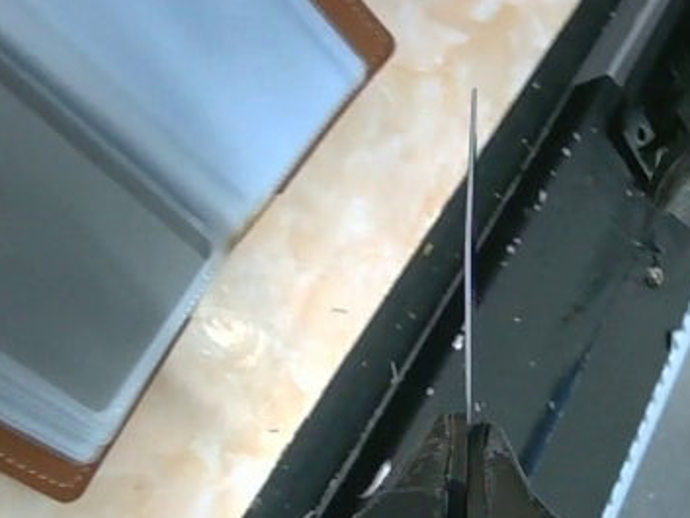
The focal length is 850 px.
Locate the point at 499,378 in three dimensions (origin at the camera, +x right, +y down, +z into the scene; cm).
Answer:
(5.9, 4.6, 31.7)

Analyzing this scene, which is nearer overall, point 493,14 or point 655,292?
point 493,14

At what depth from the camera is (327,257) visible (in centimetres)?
27.4

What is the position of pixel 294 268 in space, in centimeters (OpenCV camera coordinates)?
(-1.5, 0.4, 26.6)

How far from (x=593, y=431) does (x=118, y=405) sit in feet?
0.688

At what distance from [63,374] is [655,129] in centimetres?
28.0

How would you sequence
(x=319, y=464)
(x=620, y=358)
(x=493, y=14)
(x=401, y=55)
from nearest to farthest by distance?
(x=319, y=464) → (x=401, y=55) → (x=493, y=14) → (x=620, y=358)

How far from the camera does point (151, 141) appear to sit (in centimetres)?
22.5

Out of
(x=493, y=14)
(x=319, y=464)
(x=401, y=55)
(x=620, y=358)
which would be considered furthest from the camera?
(x=620, y=358)

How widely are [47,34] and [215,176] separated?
5.1 cm

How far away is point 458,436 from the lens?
131mm

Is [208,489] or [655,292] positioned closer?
[208,489]

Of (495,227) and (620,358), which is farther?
(620,358)

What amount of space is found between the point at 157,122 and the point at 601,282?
21.0 cm

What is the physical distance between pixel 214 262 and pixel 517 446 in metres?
0.150

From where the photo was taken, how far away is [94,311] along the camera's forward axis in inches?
8.44

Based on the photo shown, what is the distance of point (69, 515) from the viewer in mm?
220

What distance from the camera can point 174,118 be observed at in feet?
0.742

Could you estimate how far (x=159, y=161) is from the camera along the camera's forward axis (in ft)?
0.742

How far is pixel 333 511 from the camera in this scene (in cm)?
27.2

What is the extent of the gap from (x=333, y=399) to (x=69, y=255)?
99mm

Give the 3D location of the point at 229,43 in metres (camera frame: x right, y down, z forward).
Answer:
(-0.028, -0.055, 0.228)

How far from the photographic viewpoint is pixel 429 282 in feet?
0.992
